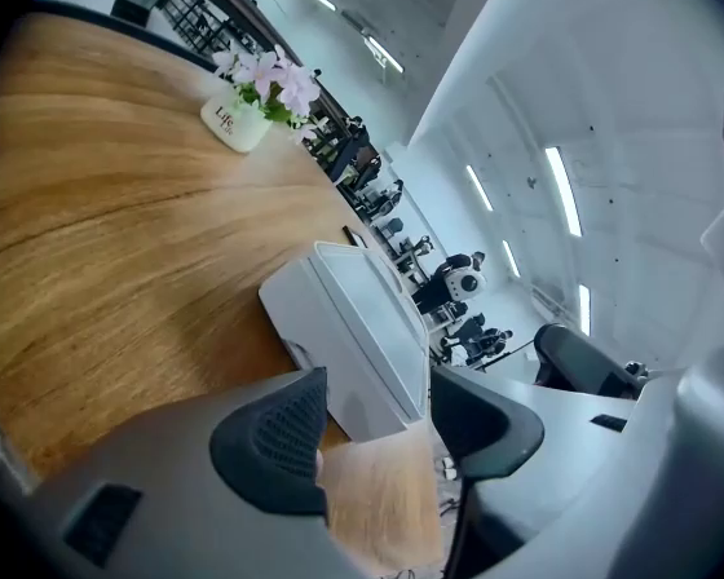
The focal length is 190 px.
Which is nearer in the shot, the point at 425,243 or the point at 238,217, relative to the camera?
the point at 238,217

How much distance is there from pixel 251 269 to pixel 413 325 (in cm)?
22.9

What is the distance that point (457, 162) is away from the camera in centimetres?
442.3

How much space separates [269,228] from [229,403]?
0.265m

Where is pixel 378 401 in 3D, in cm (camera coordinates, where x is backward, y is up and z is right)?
(-16.0, -9.8, 1.3)

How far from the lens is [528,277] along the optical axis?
459.7 centimetres

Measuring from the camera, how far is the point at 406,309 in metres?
0.306

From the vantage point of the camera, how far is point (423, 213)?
16.321 ft

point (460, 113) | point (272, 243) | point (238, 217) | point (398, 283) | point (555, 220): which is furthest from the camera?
point (460, 113)

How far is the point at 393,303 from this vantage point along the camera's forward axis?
28.5cm

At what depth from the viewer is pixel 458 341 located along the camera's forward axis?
3106 millimetres

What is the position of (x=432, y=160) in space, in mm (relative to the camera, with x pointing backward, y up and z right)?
(-4527, 3542, 1893)

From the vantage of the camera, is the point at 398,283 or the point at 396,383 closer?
the point at 396,383

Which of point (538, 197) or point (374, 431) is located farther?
point (538, 197)

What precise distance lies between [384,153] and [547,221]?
14.545 ft

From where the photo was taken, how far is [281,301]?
0.176 m

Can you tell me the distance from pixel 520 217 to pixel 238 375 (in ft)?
18.838

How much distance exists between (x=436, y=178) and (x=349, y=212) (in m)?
5.155

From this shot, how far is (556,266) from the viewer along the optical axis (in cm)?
340.4

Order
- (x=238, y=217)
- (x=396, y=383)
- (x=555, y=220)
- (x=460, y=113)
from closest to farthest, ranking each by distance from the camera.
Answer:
(x=396, y=383) → (x=238, y=217) → (x=555, y=220) → (x=460, y=113)

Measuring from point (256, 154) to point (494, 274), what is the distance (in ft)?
20.401

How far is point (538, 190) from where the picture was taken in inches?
105.26

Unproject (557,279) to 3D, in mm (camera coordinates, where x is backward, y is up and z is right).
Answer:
(-3579, 171, 4909)
